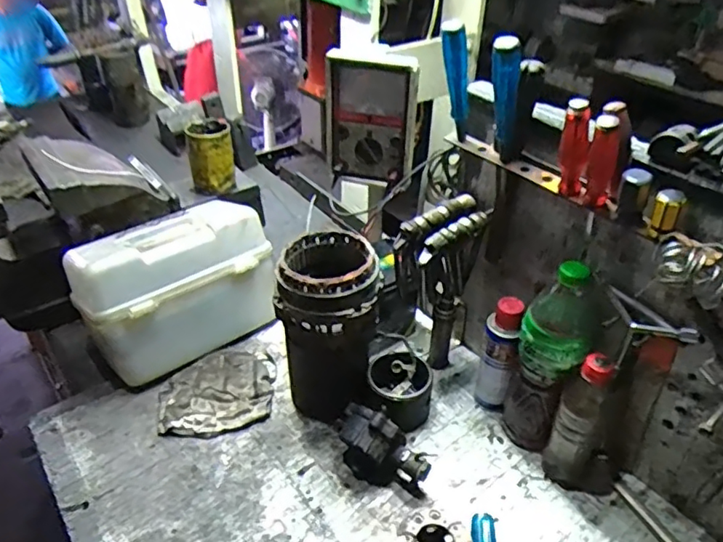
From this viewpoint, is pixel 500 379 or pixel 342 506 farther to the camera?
pixel 500 379

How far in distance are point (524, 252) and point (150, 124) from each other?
1185 mm

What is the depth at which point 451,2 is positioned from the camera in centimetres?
126.5

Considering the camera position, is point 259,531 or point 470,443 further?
point 470,443

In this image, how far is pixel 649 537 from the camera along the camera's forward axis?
659mm

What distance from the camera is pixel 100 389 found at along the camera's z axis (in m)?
0.836

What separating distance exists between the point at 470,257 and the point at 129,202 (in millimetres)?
537

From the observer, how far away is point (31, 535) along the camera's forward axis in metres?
1.423

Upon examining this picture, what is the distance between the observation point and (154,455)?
746mm

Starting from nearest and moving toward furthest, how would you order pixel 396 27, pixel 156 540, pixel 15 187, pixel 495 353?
pixel 156 540
pixel 495 353
pixel 15 187
pixel 396 27

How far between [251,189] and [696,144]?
2.507 feet

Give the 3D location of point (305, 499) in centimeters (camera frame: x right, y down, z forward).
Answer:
(-6.7, 27.7, 70.0)

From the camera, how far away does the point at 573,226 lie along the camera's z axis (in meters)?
0.643

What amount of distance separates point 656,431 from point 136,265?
684mm

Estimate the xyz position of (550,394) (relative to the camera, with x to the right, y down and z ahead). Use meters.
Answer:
(0.226, 0.147, 0.691)

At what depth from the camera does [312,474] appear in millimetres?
726

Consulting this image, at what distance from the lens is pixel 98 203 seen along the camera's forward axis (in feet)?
2.854

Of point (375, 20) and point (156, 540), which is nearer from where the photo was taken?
point (156, 540)

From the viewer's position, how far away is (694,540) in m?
0.656

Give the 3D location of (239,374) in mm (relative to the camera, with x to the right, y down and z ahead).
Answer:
(-176, 150, 838)

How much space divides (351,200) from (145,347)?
2.411ft

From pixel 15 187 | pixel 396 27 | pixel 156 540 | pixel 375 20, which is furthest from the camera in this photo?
pixel 396 27

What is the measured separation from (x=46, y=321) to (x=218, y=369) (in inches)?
12.77
